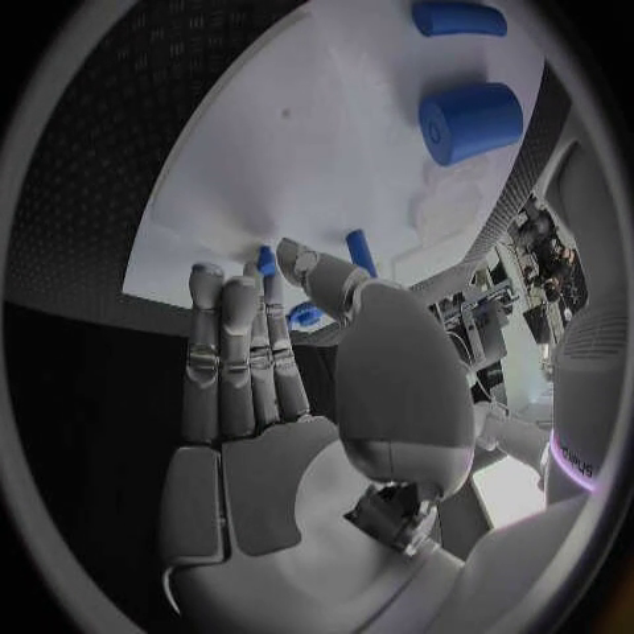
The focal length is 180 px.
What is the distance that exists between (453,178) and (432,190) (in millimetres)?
23

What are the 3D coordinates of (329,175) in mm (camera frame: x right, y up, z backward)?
(11, 71, -97)

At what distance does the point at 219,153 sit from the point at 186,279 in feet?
0.363

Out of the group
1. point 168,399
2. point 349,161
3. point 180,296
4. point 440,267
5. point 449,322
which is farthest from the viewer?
point 449,322

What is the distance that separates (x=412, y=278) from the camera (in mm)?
296

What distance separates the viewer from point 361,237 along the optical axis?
0.439ft

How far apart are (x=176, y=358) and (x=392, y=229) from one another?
36.8 centimetres

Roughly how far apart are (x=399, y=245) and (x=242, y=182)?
179 millimetres

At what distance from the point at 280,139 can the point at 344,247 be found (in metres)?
0.111

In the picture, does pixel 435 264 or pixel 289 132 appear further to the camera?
pixel 435 264

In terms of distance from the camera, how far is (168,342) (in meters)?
0.250

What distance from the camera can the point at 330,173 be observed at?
97 millimetres

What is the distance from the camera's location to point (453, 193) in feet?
0.401

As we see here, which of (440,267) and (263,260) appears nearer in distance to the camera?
(263,260)

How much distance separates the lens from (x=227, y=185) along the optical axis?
83 mm

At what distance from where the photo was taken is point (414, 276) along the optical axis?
11.38 inches

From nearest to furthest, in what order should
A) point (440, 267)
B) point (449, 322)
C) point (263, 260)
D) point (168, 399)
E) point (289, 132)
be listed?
point (289, 132) < point (263, 260) < point (168, 399) < point (440, 267) < point (449, 322)

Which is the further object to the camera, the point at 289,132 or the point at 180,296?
the point at 180,296

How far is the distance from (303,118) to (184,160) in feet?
0.200

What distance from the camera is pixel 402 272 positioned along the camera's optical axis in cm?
25.1

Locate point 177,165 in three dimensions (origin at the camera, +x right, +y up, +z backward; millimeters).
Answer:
(-68, 60, -61)

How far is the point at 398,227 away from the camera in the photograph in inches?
6.30

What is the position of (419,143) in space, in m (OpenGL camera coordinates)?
(0.070, 0.091, -0.082)
